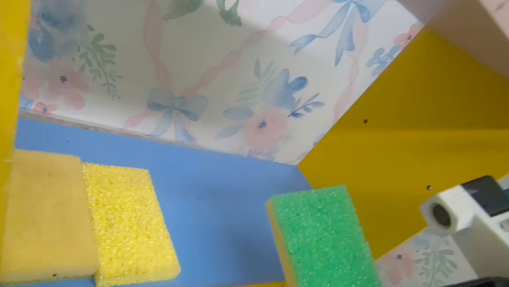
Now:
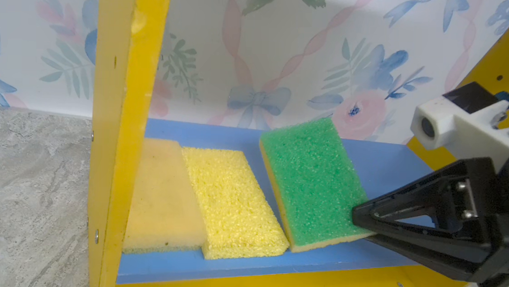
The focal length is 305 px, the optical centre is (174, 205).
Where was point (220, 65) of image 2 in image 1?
[141, 65]
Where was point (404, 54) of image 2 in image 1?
[304, 80]
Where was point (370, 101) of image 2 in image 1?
[275, 117]
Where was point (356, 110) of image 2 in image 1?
[264, 124]
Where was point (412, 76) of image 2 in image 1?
[310, 100]
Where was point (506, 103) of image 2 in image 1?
moved
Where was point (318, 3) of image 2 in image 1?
[235, 22]
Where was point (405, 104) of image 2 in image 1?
[303, 124]
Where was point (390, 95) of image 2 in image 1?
[292, 114]
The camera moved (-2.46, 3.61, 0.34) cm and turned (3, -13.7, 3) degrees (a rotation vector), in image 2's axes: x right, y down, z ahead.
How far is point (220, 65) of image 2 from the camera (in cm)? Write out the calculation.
Same point in image 1: (141, 65)
Lens distortion: small, but non-square pixels can throw off triangulation
Estimated depth ≈ 59.5 cm
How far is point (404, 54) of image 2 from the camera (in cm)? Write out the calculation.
Same point in image 1: (304, 80)
Lens distortion: small, but non-square pixels can throw off triangulation
Estimated depth ≈ 64.3 cm
